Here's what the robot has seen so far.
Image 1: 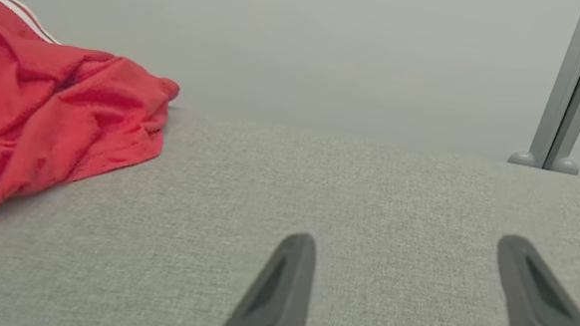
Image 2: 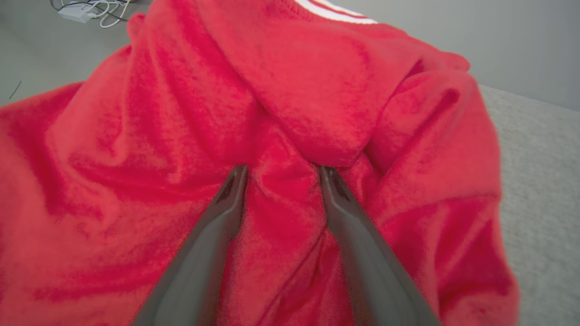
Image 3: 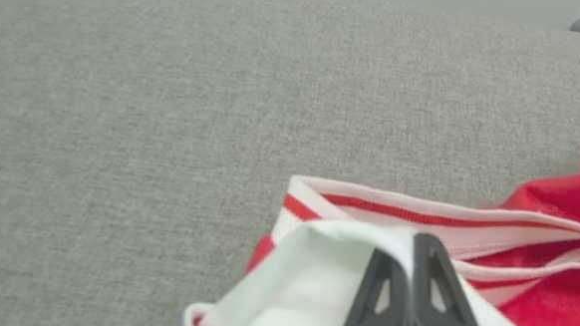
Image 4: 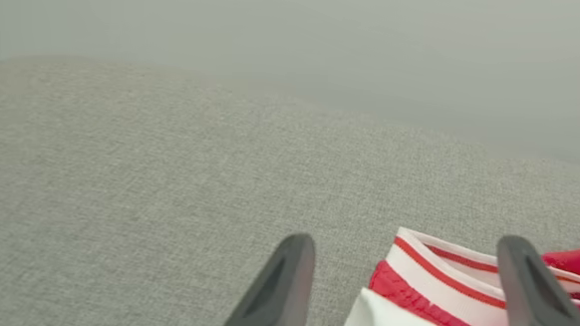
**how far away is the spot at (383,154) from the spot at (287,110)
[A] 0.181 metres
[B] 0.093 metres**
B

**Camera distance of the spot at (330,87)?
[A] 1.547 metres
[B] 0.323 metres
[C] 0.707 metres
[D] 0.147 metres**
C

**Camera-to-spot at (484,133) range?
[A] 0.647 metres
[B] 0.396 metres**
A

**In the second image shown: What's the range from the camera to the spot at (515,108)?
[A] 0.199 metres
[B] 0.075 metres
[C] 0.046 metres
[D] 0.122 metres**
D

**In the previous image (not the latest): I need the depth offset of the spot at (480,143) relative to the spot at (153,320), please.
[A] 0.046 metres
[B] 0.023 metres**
A

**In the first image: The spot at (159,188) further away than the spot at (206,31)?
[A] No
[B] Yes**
A

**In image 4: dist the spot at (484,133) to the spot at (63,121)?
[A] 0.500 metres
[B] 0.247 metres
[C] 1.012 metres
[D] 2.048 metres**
A

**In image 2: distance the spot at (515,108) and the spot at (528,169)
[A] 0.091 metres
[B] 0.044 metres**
B

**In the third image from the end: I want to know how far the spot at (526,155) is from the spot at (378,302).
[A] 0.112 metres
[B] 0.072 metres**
A

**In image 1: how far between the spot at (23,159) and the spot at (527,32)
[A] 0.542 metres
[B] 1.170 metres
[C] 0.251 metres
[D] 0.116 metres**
A

